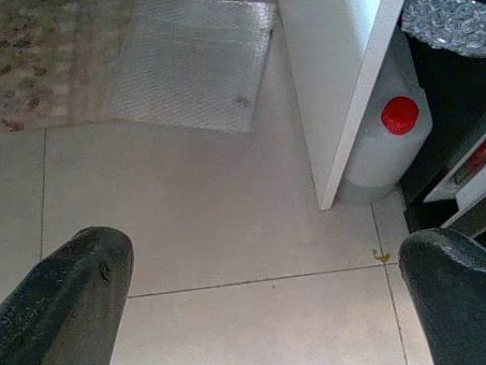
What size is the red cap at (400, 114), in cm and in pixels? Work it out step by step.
Real size ≈ 4.2 cm
Endpoints: (387, 128), (413, 102)
Apparent size = √((413 - 387)² + (128 - 102)²) = 37 px
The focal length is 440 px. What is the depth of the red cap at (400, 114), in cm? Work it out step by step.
Depth = focal length × real size / apparent size = 440 × 4.2 / 37 = 49.9 cm
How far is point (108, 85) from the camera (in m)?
0.828
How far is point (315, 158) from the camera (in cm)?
68.6
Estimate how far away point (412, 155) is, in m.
0.578
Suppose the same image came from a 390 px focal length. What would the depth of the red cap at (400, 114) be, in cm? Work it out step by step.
Depth = focal length × real size / apparent size = 390 × 4.2 / 37 = 44.3 cm
